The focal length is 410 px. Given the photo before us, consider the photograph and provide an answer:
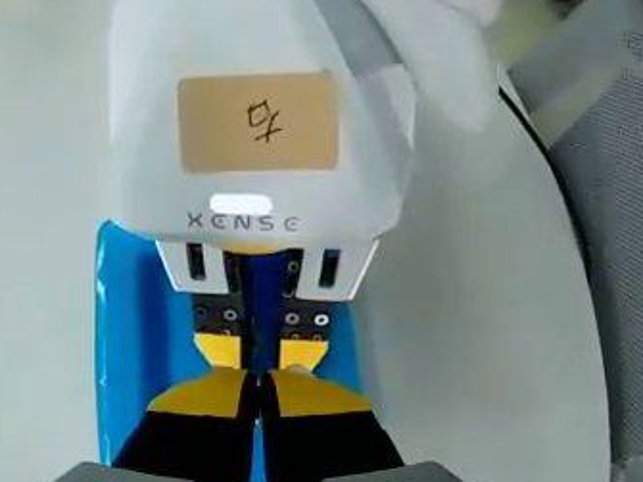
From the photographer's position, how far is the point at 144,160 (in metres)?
0.061

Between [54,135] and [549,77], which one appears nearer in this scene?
[54,135]

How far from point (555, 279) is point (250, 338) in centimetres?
22.7

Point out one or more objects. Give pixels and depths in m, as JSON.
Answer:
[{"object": "container", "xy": [131, 323], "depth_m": 0.204}]

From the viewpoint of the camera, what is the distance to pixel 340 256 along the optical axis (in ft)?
0.503

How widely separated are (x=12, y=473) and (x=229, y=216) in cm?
25.6

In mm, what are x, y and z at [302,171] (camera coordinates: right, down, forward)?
(-3, -11, 62)

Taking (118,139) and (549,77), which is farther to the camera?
(549,77)

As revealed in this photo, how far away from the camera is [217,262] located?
150mm

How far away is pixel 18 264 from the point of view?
216mm

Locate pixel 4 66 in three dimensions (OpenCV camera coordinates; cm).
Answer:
(-29.1, -15.7, 26.5)

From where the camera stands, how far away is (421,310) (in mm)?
248

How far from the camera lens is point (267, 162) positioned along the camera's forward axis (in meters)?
0.061

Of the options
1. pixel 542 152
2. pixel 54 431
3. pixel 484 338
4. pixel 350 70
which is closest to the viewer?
pixel 350 70

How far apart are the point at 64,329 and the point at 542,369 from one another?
315mm

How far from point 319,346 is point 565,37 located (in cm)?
33.6

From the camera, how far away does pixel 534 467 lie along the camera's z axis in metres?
0.221

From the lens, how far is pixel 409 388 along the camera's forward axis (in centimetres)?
23.1
